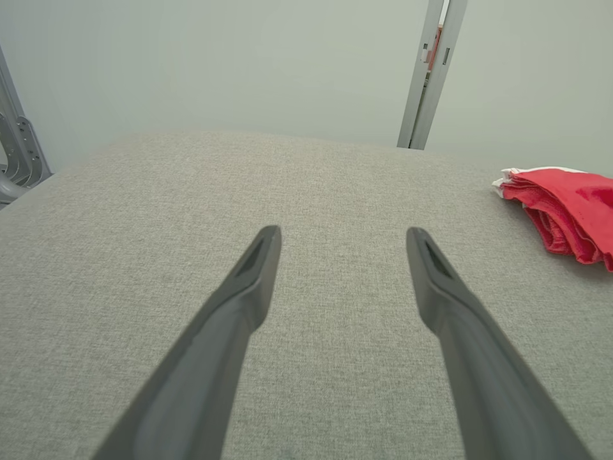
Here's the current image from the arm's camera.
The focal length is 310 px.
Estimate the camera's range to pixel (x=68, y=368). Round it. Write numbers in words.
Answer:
nineteen centimetres
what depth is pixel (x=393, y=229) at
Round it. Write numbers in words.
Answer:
twenty-nine centimetres
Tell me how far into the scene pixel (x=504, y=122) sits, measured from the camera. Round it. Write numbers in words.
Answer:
seventy-four centimetres
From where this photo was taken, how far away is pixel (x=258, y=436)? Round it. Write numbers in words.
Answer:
seventeen centimetres
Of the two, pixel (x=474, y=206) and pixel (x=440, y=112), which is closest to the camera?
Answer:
pixel (x=474, y=206)
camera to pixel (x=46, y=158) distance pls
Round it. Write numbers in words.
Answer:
ninety-two centimetres
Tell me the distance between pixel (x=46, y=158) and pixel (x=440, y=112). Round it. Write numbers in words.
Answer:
one hundred nine centimetres
